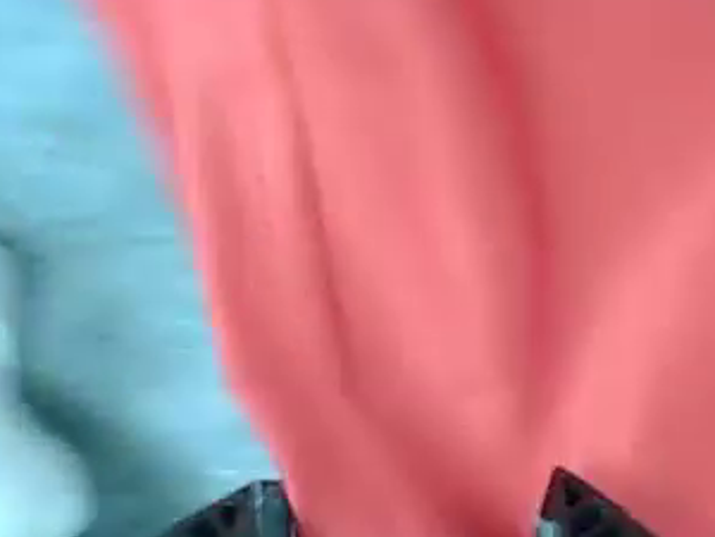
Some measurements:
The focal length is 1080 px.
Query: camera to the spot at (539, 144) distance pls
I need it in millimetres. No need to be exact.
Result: Approximately 169 mm.
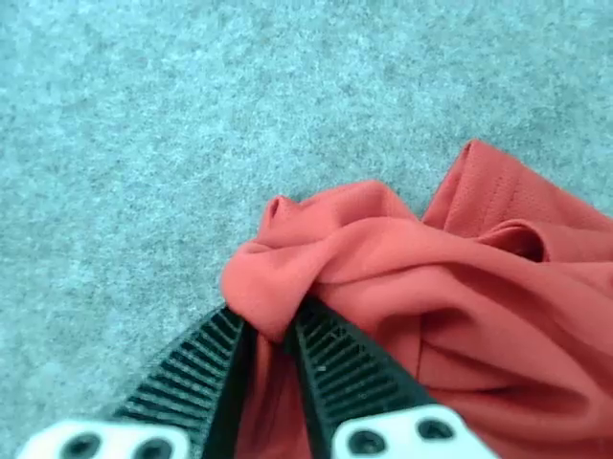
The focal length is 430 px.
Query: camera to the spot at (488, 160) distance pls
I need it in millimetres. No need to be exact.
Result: Approximately 136 mm.
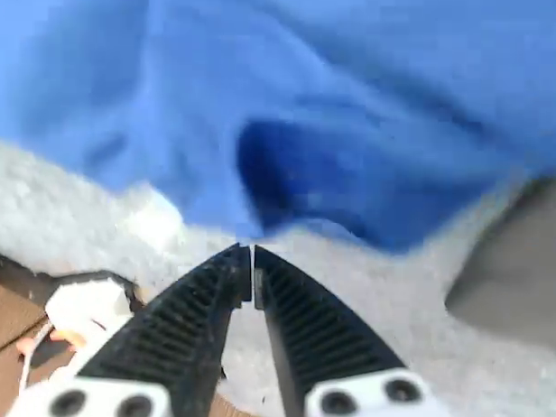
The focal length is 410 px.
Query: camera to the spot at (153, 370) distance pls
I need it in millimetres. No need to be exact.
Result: Approximately 84 mm.
